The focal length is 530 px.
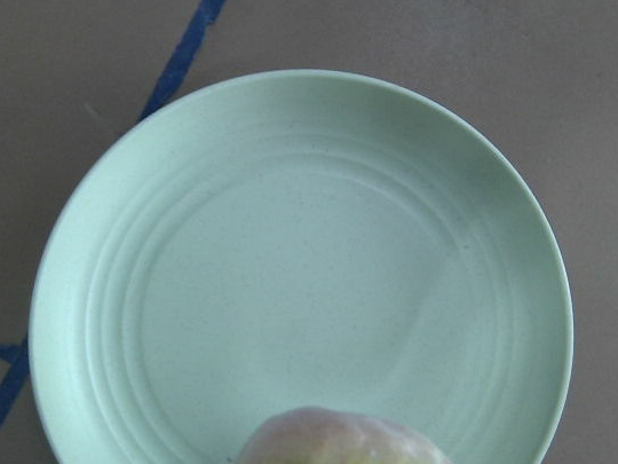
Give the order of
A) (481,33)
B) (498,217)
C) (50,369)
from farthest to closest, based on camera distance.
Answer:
1. (481,33)
2. (498,217)
3. (50,369)

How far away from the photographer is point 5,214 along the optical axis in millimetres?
254

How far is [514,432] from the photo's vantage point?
0.25 meters

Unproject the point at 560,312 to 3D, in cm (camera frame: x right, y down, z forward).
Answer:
(11.6, 3.7, 24.6)

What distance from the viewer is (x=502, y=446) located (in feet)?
0.81

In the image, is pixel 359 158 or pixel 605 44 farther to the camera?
pixel 605 44

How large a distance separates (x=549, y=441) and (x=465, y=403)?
0.131ft

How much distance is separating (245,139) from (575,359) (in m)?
0.20

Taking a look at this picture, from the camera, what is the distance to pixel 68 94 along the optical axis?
25.5 cm

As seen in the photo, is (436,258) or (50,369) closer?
(50,369)

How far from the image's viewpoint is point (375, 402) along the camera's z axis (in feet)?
0.83

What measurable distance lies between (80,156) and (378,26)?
0.16 metres

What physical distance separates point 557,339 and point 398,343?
72mm

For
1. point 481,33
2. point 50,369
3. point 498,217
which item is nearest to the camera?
point 50,369

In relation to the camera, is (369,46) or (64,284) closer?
(64,284)

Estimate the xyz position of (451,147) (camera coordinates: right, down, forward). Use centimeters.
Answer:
(6.5, -3.8, 24.3)

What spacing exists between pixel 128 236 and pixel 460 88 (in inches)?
7.00

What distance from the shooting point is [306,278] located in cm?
25.2

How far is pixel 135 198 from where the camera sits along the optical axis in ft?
0.78

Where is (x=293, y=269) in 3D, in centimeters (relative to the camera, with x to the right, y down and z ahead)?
(-0.7, 1.8, 25.2)

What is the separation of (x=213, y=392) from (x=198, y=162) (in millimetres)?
109

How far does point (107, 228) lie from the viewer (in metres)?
0.23

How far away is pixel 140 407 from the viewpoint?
242 millimetres
